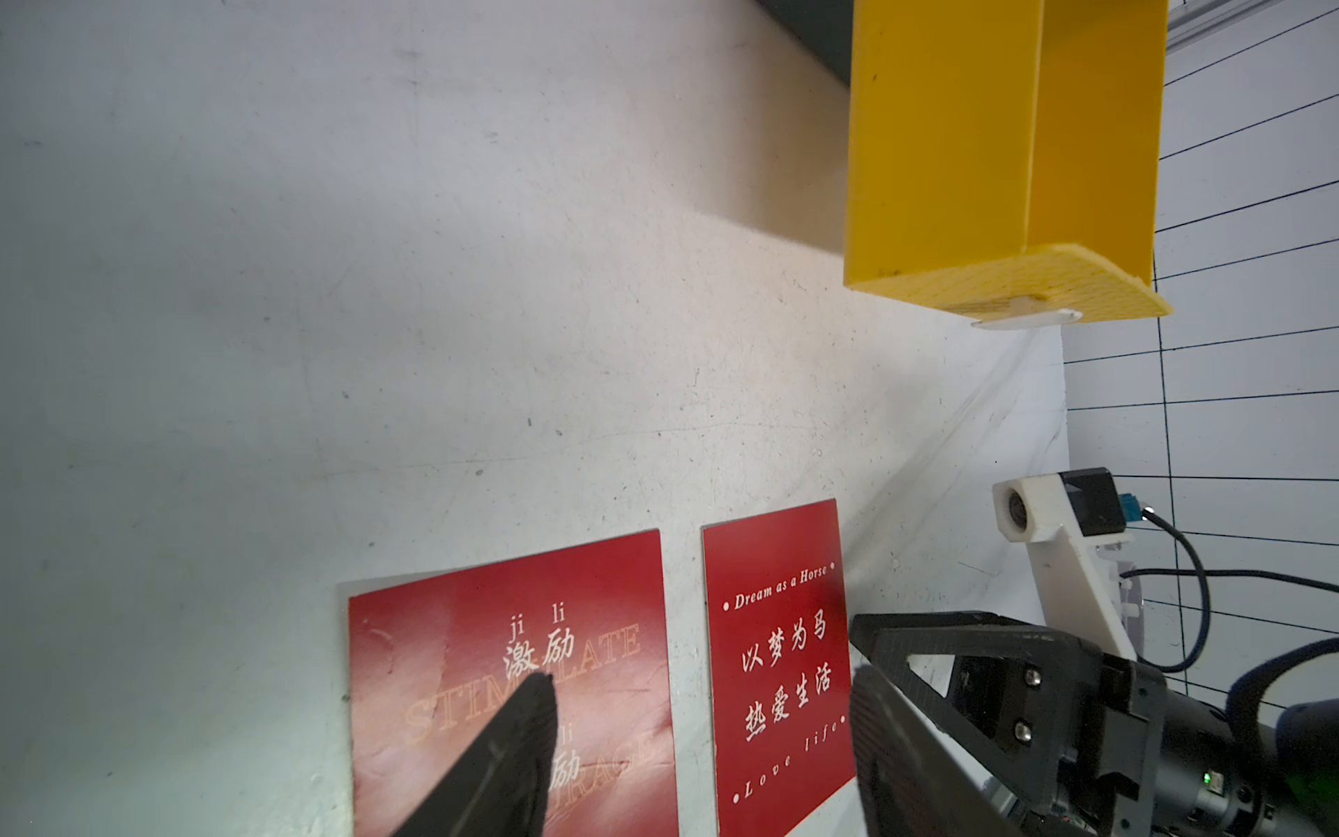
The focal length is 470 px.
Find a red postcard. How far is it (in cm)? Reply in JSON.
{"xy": [448, 637], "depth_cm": 13.2}
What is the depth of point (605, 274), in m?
0.171
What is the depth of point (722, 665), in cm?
19.8
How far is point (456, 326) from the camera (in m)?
0.137
